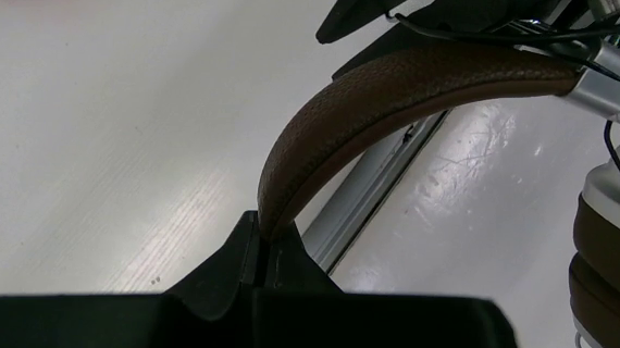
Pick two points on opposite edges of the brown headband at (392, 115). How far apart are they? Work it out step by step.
True size ≈ 7.1 cm
Opposite edges: (260, 181), (519, 52)
Size in pixels = √((519 − 260)² + (181 − 52)²) = 289 px
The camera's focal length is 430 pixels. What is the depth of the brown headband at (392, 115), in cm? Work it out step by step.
Depth = focal length × true size ÷ size in pixels = 430 × 7.1 ÷ 289 = 10.6 cm
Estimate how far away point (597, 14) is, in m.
0.10
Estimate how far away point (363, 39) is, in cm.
42.5
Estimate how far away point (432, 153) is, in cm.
41.8
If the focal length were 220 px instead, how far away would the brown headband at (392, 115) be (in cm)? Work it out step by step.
Depth = focal length × true size ÷ size in pixels = 220 × 7.1 ÷ 289 = 5.4 cm
